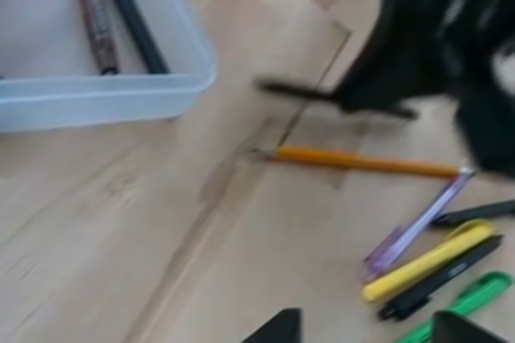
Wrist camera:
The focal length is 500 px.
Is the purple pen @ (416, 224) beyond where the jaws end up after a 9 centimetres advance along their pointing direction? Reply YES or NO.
YES

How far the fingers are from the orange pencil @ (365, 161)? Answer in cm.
My estimate: 22.7 centimetres.

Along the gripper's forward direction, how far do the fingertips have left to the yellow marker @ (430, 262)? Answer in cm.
It's 18.8 centimetres.

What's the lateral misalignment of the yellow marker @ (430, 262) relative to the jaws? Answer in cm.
5.5 centimetres to the right to line up with the yellow marker @ (430, 262).

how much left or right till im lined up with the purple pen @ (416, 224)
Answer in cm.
Just about 4.9 centimetres to the right.

